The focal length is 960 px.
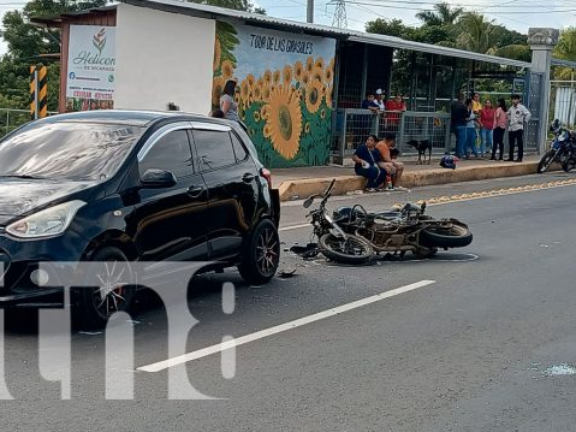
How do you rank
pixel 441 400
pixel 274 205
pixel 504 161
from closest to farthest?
pixel 441 400 → pixel 274 205 → pixel 504 161

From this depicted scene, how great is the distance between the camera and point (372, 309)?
883 centimetres

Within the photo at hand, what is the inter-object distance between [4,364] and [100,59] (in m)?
16.5

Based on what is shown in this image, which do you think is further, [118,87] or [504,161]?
[504,161]

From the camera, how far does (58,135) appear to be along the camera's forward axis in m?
8.54

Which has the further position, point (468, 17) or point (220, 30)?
point (468, 17)

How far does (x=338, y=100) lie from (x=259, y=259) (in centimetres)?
1843

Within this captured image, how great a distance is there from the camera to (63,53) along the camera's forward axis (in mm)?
22987

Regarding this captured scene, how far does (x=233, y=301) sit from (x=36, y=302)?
2.34 metres

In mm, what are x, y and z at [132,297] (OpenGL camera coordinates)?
(-1277, -673, -7873)

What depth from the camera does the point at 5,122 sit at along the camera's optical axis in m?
37.9

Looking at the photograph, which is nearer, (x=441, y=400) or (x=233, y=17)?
(x=441, y=400)

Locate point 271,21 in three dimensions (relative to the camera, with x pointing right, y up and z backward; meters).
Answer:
(-0.38, 4.30, -21.40)

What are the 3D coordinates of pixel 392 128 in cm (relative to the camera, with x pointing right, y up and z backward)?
(275, 231, -2566)

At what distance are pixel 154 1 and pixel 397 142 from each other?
8.47 meters

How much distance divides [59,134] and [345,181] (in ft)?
38.9

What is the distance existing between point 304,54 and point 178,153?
1516 cm

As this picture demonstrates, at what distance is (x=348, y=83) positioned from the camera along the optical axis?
93.0ft

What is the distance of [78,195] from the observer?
748 centimetres

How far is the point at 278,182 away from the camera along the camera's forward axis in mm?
19347

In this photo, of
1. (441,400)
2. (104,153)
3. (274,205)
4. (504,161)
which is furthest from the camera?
(504,161)

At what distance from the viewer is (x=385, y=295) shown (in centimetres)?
950

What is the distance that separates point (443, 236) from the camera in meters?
11.5
